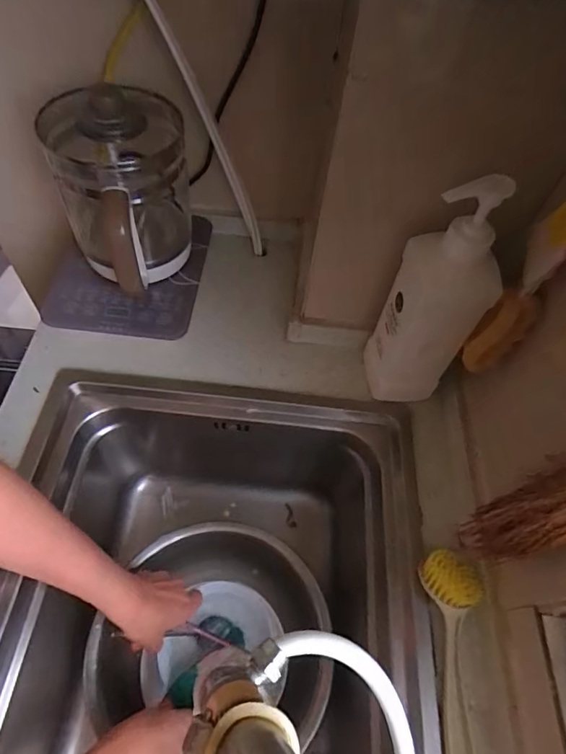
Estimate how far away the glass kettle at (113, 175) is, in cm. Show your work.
Edge pixels: (94, 83), (166, 279)
True size ≈ 24.8 cm
Size in the image = √((166 − 94)² + (279 − 83)²) = 209 px
Focal length ≈ 450 px
Depth = focal length × true size ÷ size in the image = 450 × 24.8 ÷ 209 = 53.4 cm
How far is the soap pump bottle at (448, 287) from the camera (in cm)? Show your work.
Edge pixels: (493, 174), (403, 402)
True size ≈ 25.6 cm
Size in the image = √((493 − 403)² + (402 − 174)²) = 245 px
Depth = focal length × true size ÷ size in the image = 450 × 25.6 ÷ 245 = 47.0 cm
